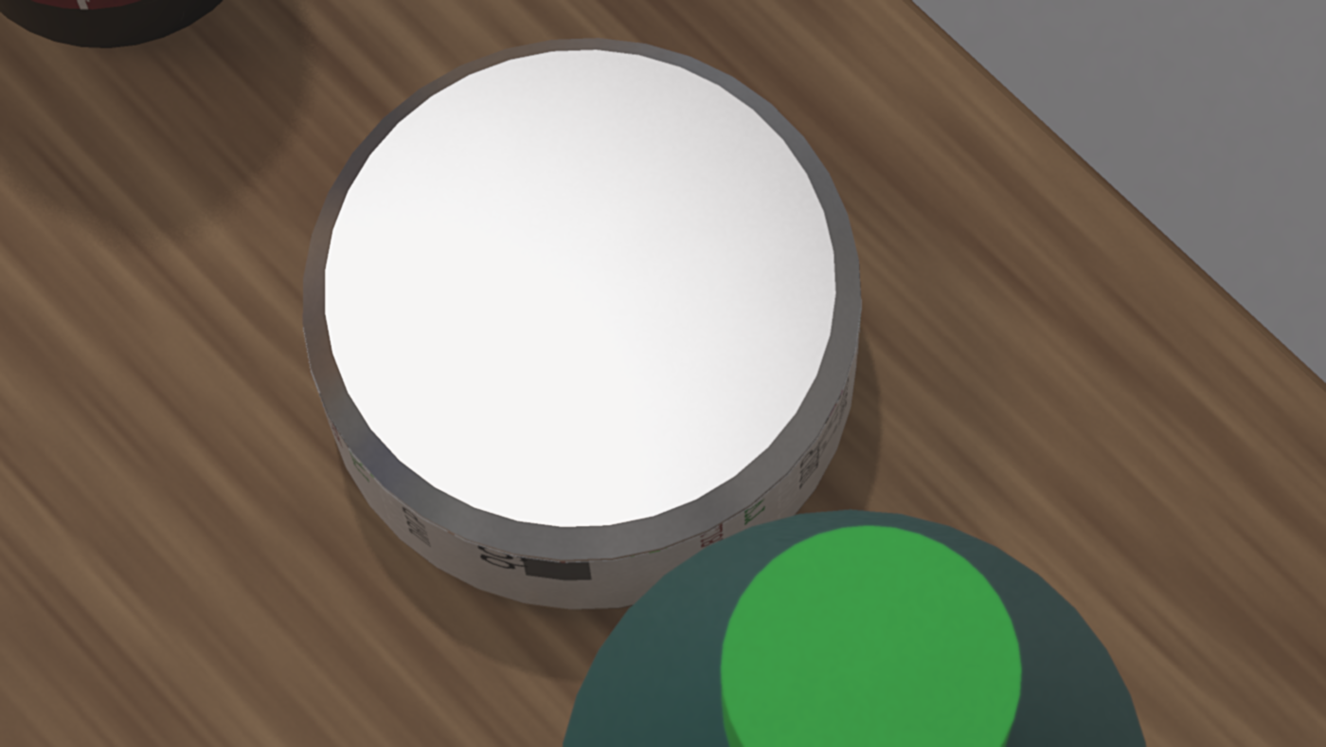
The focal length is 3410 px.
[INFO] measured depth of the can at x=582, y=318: 51.3 centimetres
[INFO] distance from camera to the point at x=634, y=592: 52.3 centimetres
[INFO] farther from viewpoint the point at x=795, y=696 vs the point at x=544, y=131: the point at x=544, y=131
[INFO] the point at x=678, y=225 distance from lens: 51.7 centimetres
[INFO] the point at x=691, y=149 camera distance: 52.2 centimetres
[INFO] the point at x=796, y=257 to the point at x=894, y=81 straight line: 6.0 centimetres
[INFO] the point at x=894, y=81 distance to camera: 56.3 centimetres
